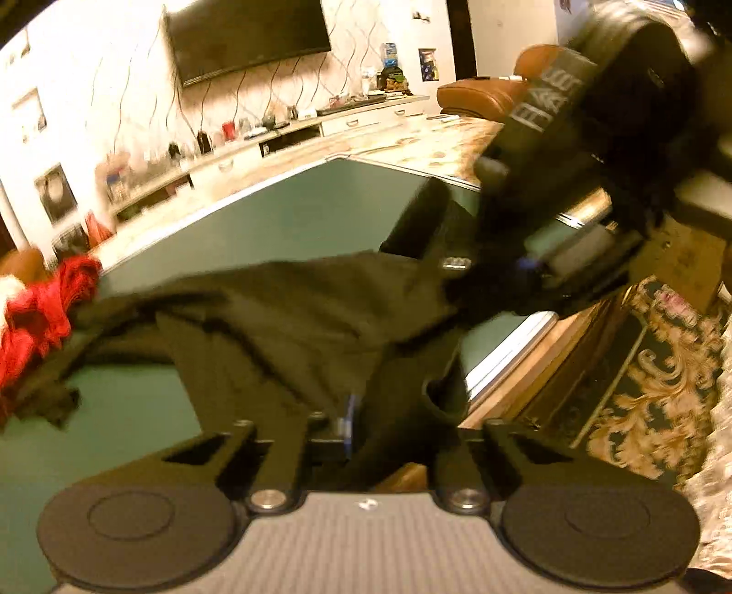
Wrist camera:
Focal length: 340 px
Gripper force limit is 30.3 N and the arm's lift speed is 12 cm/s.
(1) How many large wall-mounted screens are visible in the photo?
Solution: There is one large wall-mounted screen.
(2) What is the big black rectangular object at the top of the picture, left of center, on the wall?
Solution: It is a flat-screen television.
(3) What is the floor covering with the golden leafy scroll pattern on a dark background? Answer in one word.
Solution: Rug
(4) In the actual world, the surface at 220,465 is how far from the green table at 284,215? Reply in plain English.
Solution: Roughly 41.5 cm.
(5) Where along the depth axis is the green table at 284,215, counting from the camera? Reply in plain English.
Solution: 43.7 cm or so.
(6) Looking at this photo, what's the depth of the surface at 101,425? Reply in plain English.
Solution: Looks like 20.5 cm.
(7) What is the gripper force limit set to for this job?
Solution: 30.3 N
